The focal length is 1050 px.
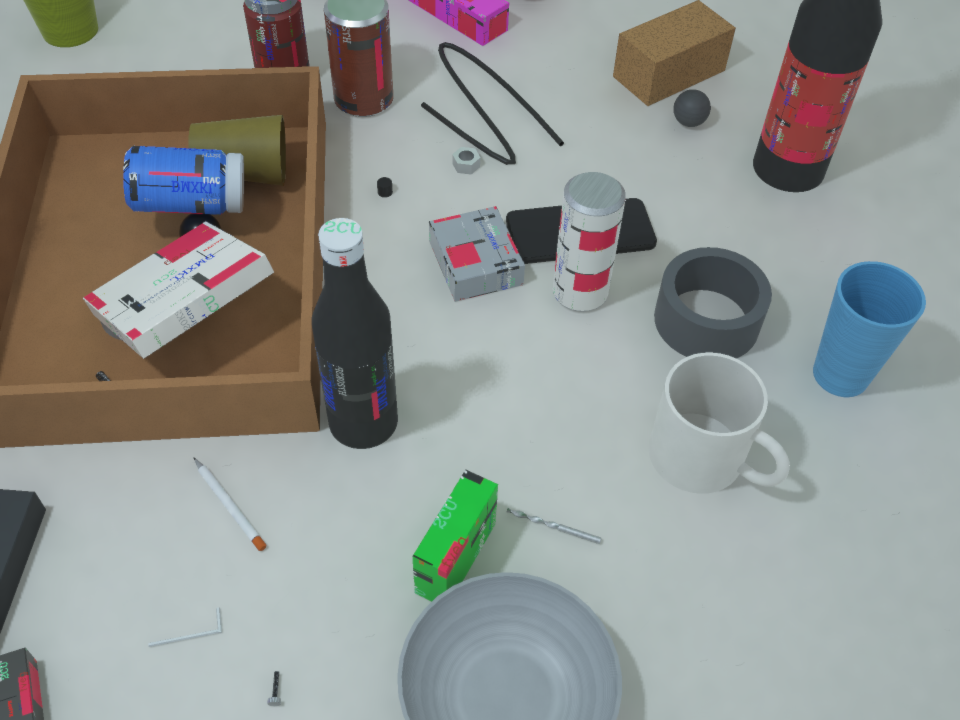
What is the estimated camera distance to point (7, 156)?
993 mm

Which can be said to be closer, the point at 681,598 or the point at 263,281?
the point at 681,598

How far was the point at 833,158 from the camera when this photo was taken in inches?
44.23

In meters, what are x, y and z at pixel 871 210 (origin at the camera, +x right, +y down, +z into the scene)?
(0.402, -0.153, 1.077)

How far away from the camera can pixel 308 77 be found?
1.080 m

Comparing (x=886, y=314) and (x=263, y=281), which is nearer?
(x=886, y=314)

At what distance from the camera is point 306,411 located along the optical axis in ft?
2.873

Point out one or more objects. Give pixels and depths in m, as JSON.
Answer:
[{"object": "box", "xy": [673, 52], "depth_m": 1.132}]

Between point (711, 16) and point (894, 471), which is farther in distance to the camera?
point (711, 16)

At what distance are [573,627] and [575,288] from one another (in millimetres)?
322

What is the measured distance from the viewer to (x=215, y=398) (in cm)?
85.1

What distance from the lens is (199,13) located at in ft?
4.117

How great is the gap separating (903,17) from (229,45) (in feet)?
2.660

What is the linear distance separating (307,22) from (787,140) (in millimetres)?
580

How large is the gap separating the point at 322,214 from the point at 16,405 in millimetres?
344

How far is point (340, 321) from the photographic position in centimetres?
76.8

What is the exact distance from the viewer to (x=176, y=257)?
94.0cm

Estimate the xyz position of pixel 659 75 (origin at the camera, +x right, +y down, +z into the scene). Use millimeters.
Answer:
(195, -309, 1140)
